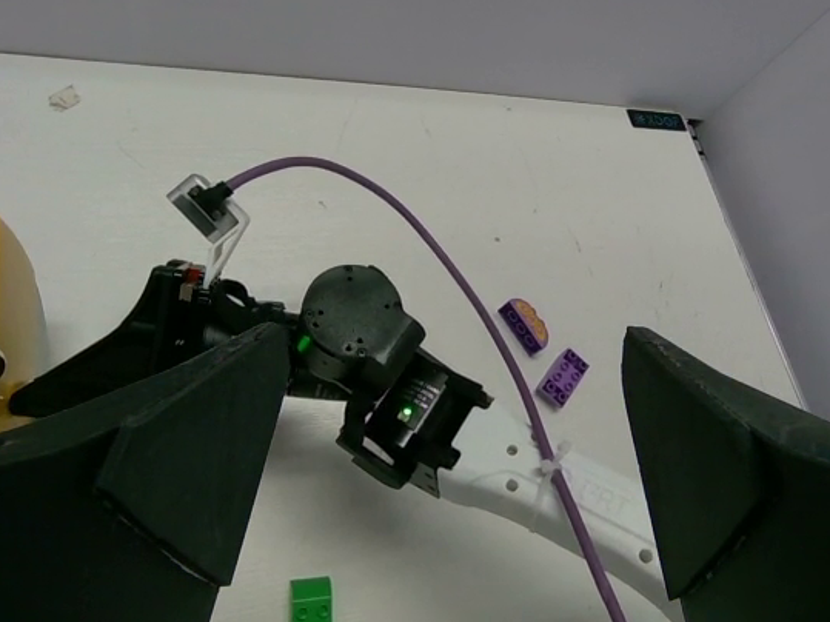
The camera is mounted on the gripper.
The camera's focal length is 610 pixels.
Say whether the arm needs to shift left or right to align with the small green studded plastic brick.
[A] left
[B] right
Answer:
A
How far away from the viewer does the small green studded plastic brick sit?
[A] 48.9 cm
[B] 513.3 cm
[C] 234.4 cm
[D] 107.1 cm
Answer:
A
